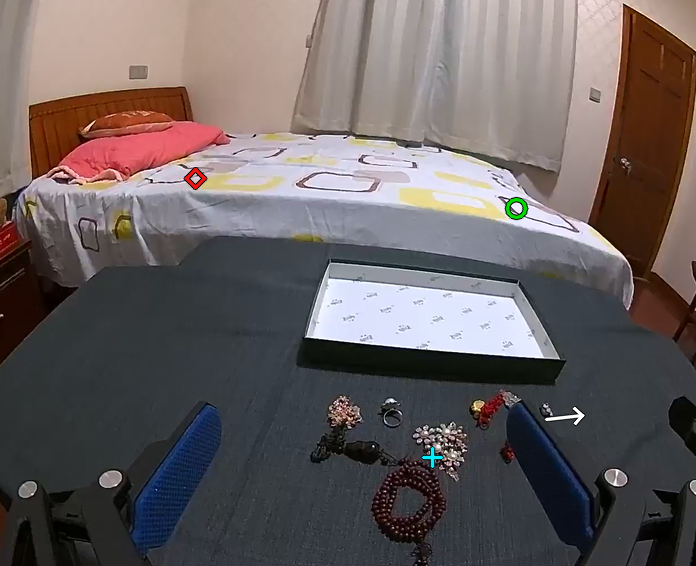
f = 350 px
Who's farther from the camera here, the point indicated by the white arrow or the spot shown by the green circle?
the spot shown by the green circle
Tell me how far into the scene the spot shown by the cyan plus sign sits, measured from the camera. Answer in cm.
28.6 cm
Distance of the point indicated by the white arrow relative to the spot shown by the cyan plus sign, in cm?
20.8 cm
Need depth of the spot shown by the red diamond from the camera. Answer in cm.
92.8 cm
